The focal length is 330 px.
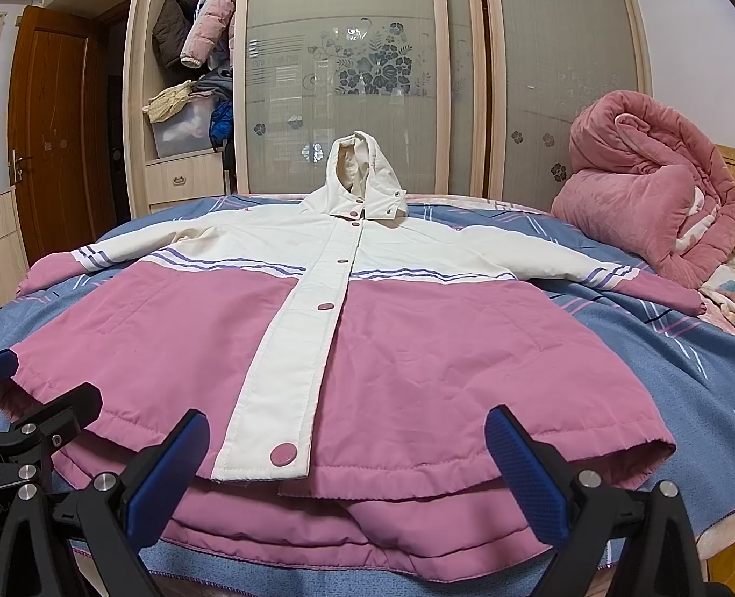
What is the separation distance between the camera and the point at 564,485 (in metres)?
0.062

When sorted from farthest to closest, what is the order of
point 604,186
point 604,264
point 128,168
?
point 128,168
point 604,186
point 604,264

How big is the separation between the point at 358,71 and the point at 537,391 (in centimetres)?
124.3

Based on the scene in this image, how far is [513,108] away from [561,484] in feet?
4.472

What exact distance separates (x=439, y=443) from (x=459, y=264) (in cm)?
30.9

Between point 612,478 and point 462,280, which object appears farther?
point 462,280

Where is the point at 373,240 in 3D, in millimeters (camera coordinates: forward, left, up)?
(543, -10, 97)

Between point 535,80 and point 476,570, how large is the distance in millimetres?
1461

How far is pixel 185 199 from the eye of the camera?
51.16 inches

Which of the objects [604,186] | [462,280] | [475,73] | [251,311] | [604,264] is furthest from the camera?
[475,73]

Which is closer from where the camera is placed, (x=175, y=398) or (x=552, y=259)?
(x=175, y=398)

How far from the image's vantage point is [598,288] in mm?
392

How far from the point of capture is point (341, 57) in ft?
3.276

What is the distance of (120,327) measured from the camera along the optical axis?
0.785 ft

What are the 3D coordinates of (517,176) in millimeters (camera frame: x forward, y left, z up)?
(1164, -600, 489)

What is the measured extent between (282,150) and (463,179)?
0.713 metres

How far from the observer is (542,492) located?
6.6 centimetres

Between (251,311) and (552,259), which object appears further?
(552,259)

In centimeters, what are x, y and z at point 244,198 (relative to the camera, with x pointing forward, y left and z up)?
(93.4, 37.1, 31.1)

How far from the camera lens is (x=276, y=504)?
0.149 m

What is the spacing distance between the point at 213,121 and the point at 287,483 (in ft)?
4.641

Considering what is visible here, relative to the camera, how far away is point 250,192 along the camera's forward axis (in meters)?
1.235

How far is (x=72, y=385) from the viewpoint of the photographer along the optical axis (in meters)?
0.158
